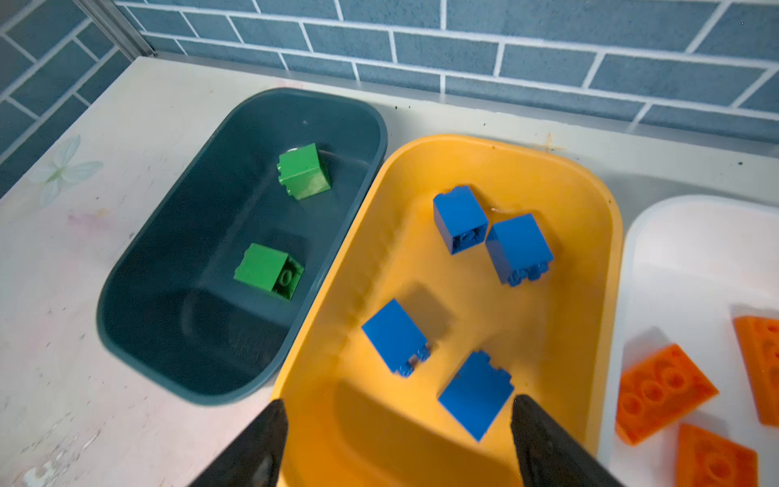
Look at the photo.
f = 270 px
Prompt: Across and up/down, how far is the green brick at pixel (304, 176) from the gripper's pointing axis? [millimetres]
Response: Left 86 mm / up 29 mm.

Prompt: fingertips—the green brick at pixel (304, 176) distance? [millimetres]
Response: 229 mm.

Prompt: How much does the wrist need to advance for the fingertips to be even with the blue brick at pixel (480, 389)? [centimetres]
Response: 5.6 cm.

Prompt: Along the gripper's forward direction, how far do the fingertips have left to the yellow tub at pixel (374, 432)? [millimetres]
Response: 63 mm.

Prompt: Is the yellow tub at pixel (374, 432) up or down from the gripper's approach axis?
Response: Down.

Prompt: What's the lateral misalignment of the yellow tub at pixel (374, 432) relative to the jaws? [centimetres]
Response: Left 1.4 cm.

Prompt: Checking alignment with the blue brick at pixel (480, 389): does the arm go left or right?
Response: Right.

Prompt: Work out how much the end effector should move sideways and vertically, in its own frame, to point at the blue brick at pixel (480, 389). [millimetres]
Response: Right 55 mm / down 62 mm.

